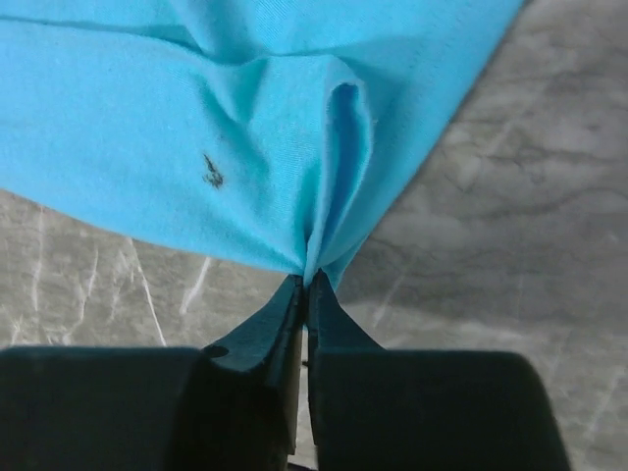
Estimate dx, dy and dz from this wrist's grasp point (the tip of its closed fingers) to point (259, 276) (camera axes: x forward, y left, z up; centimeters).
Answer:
(1.7, 2.1, 0.0)

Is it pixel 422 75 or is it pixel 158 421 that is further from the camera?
pixel 422 75

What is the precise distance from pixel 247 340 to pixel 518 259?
10.2 centimetres

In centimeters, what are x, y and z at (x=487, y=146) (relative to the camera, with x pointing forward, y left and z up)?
(12.1, -5.2, 2.7)

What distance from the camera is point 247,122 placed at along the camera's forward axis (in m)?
0.132

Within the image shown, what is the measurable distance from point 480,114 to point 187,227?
0.369 feet

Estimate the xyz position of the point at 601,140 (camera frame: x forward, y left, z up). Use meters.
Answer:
(0.112, -0.082, 0.027)

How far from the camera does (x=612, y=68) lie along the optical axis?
10.4 centimetres

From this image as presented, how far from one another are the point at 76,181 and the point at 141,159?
3.3 centimetres

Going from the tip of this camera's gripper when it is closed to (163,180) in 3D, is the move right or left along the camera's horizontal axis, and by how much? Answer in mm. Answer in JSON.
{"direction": "left", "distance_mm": 55}

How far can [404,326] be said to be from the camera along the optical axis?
16.2 centimetres

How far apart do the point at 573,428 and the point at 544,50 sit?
157mm

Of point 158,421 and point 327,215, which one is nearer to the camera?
point 158,421

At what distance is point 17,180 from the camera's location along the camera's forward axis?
6.36 inches

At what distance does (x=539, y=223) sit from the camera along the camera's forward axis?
0.128m

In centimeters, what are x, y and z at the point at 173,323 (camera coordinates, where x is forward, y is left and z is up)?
(19.5, 7.5, -4.5)

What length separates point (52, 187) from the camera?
160 millimetres

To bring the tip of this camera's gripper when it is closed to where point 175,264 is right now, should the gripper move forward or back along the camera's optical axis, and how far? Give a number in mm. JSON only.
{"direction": "forward", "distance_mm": 26}

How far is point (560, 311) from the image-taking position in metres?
0.142

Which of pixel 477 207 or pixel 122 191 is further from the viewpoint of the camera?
pixel 122 191

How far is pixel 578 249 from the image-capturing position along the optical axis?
0.129m

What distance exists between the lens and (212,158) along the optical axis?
137mm

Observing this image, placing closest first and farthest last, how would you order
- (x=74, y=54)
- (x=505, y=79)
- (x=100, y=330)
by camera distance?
(x=505, y=79) → (x=74, y=54) → (x=100, y=330)

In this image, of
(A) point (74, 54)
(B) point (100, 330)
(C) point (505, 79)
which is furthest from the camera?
(B) point (100, 330)

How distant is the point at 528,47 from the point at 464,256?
6.9 cm

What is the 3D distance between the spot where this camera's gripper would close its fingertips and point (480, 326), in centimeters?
7.1

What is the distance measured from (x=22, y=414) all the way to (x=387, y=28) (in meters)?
0.116
